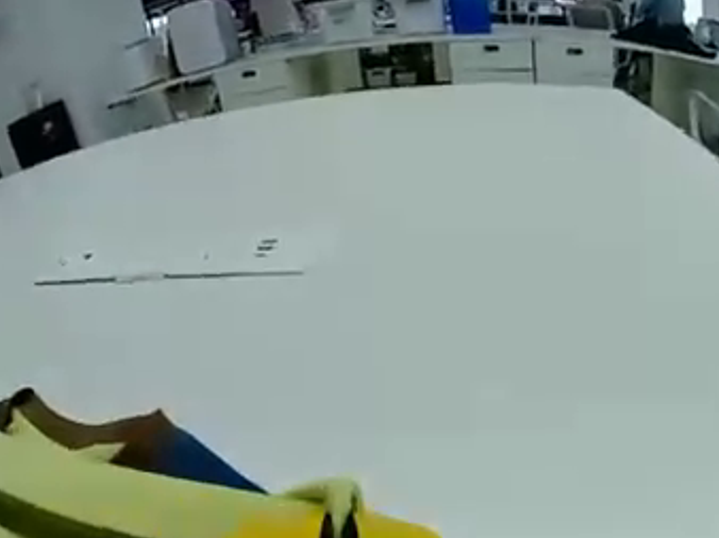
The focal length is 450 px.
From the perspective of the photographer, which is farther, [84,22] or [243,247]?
[84,22]

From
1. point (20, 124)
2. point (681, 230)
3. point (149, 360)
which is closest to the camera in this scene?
point (149, 360)

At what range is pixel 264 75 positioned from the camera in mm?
2026

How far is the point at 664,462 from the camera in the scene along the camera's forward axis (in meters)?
0.15

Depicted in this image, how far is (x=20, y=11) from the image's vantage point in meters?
1.81

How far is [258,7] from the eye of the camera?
11.993ft

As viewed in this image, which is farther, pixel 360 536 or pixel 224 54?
pixel 224 54

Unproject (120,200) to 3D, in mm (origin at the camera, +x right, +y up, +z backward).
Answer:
(-312, 94, -525)

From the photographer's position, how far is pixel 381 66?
14.103ft

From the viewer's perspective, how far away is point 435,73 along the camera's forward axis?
13.946 ft

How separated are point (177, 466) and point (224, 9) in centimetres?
249.4

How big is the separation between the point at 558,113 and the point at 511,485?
57.4cm

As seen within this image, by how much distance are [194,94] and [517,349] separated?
3.26 m

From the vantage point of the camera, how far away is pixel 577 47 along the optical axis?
1745 mm

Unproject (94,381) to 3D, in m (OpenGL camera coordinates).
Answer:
(-0.164, -0.068, -0.237)

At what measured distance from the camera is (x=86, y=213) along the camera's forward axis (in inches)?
20.27

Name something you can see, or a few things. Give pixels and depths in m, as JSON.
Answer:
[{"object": "white table", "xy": [583, 311], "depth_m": 0.237}, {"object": "white rectangular template", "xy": [181, 262], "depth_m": 0.348}, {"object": "white pillar", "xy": [41, 13], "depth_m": 1.844}]

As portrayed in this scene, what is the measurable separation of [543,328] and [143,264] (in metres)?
0.32
